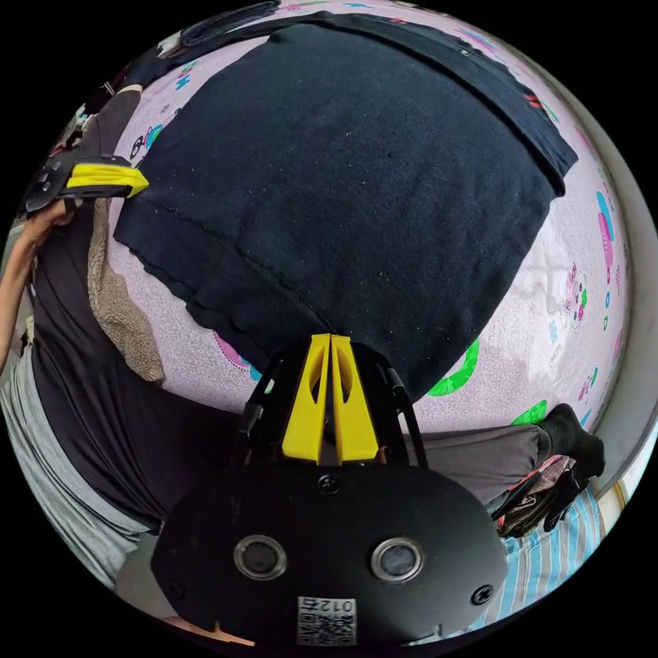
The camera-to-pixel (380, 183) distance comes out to nineteen centimetres.
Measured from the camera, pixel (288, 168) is eighteen centimetres away.
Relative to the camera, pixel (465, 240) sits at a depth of twenty centimetres.
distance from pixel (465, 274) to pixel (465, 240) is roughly five centimetres
